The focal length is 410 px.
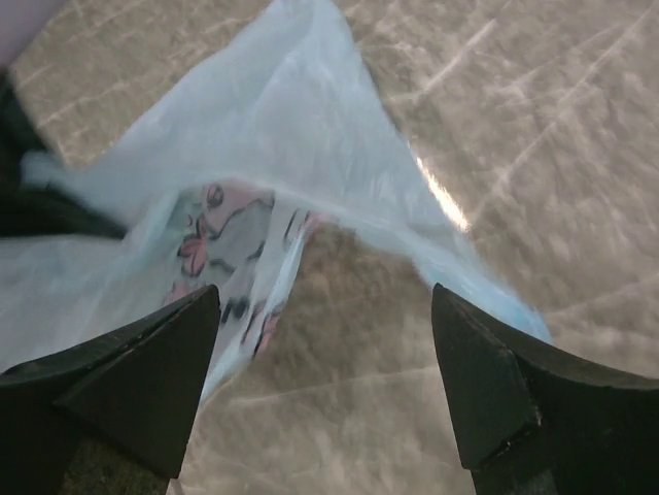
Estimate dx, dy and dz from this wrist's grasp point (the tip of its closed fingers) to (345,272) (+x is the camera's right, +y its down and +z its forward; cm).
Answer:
(1.3, 0.8, 24.4)

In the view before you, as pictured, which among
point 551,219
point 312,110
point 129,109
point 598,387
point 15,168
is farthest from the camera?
point 129,109

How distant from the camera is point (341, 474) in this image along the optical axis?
0.38 metres

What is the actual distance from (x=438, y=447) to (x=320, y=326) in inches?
5.87

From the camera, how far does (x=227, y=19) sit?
47.3cm

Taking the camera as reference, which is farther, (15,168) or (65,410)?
(15,168)

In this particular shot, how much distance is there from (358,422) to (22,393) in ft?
1.16

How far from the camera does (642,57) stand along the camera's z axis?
0.33 metres

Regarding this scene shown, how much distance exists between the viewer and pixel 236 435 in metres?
0.42

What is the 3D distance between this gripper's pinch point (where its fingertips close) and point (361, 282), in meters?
0.24

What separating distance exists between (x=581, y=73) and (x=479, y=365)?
0.34 m

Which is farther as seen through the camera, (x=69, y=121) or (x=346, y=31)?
(x=69, y=121)

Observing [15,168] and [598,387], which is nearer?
[598,387]

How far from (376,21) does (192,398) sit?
15.91 inches

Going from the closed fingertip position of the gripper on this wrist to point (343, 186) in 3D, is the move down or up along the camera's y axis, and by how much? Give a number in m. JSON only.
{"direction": "up", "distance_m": 0.074}

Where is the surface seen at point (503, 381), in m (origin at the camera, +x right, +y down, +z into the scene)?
(0.035, 0.029, 0.085)

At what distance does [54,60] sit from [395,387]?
63.6cm

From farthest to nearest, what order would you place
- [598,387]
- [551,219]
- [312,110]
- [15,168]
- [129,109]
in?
[129,109]
[312,110]
[551,219]
[15,168]
[598,387]

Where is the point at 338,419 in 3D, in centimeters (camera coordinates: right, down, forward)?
(0.1, 16.4, 38.2)

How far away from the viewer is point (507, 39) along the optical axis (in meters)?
0.36

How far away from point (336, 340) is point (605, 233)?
0.25 metres

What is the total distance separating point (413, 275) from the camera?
1.219 ft

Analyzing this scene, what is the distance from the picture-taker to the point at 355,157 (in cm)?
38.8

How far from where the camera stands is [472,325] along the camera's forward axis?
0.345 feet

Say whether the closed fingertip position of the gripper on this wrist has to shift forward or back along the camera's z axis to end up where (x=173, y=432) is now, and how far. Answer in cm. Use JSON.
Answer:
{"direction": "back", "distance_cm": 3.9}

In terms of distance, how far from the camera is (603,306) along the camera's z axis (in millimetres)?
319

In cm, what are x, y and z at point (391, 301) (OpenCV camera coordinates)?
(5.0, 5.2, 37.6)
